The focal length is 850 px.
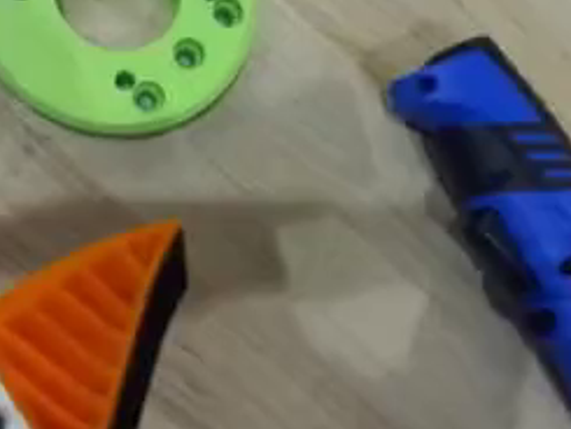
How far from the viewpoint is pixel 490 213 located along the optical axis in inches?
11.49

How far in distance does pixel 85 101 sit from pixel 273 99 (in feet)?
0.223

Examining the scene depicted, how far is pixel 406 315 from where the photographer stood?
0.315 metres

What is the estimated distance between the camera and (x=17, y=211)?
0.927ft

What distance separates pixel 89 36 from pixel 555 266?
175 millimetres

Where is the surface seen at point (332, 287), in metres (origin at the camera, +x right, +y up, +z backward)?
(0.017, -0.026, -0.308)

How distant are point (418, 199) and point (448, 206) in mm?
13

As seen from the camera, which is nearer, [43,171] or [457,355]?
[43,171]

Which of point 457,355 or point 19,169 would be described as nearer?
point 19,169

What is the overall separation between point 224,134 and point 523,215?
10.7 cm

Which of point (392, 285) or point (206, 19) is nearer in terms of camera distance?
point (206, 19)

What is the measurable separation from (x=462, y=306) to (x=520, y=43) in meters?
0.106

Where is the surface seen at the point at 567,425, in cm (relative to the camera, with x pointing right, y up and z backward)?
(11.2, -8.4, -33.1)

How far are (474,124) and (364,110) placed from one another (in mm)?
43

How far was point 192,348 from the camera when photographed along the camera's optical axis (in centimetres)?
29.6

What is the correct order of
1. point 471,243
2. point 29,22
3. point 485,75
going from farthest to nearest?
point 471,243 > point 485,75 > point 29,22

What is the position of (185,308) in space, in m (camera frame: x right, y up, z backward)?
(-0.034, -0.032, -0.295)

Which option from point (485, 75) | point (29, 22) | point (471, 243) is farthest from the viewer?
point (471, 243)

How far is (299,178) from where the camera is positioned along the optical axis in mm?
305

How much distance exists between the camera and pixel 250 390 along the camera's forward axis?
30.0 centimetres

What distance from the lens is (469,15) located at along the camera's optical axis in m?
0.322

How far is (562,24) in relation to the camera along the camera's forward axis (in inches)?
13.10

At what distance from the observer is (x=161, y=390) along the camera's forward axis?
11.54 inches
